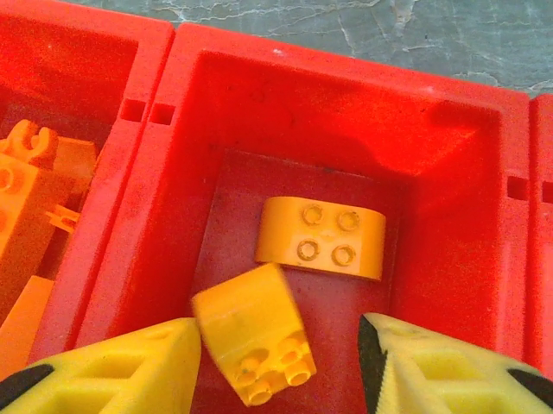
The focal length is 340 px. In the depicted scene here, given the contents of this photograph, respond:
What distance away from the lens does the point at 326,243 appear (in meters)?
0.151

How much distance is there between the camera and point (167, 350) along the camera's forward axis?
0.072 meters

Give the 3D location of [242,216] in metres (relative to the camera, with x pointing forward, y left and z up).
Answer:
(0.175, 0.015, -0.004)

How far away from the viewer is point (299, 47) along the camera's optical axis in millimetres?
111

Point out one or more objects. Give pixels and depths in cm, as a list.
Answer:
- red tray (449,164): 13.5 cm
- yellow brick (251,332): 11.5 cm

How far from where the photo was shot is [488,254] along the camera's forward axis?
10.3 centimetres

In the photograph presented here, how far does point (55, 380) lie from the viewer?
61 mm

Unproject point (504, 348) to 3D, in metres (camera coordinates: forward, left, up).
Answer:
(0.092, -0.064, -0.039)

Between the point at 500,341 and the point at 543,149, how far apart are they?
6.0 centimetres

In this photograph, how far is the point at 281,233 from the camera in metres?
0.154

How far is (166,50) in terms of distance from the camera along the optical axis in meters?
0.110

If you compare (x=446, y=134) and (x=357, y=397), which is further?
(x=357, y=397)

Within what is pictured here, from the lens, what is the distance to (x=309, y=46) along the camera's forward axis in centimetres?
20.4

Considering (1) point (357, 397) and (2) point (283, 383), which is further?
(1) point (357, 397)

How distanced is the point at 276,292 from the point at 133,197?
0.057 metres

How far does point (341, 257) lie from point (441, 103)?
0.073 meters

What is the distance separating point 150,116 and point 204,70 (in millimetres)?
26

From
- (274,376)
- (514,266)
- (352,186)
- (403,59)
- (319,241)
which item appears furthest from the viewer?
(403,59)
